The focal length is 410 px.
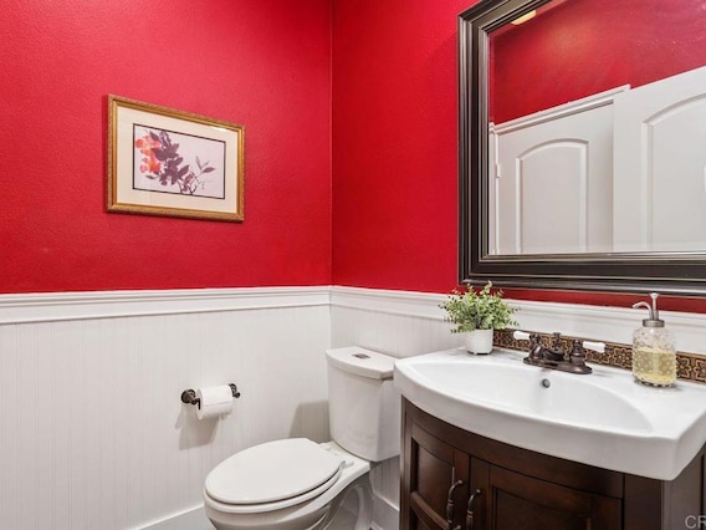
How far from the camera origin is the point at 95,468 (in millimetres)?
1467

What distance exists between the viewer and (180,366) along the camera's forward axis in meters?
1.66

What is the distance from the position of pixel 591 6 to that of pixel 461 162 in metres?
0.55

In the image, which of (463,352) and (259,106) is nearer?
(463,352)

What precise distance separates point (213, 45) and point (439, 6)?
94 centimetres

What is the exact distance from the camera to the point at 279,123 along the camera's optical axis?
1.95 m

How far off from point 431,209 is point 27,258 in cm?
143

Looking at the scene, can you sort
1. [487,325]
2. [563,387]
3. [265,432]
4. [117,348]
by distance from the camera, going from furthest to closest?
1. [265,432]
2. [117,348]
3. [487,325]
4. [563,387]

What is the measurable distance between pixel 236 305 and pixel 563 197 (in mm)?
1333

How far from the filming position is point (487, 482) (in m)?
0.85

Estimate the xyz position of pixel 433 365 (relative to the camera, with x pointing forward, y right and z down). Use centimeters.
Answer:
(120, 23, 29)

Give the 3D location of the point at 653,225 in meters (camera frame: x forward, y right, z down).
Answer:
(1.05, 0.76, -0.10)

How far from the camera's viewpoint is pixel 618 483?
0.69 m

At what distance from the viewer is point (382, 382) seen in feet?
4.90

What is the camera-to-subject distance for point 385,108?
181 centimetres

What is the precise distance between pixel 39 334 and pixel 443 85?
5.52 feet

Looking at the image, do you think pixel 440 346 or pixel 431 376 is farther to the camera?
pixel 440 346

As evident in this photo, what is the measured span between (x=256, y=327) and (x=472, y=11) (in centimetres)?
150

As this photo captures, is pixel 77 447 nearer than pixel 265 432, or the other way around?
pixel 77 447

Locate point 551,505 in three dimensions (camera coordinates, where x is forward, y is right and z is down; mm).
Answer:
(761, 365, 443)

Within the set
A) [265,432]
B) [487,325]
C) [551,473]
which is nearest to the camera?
[551,473]

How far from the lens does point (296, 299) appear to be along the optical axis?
1999 millimetres

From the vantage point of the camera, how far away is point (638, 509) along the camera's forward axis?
0.67 meters
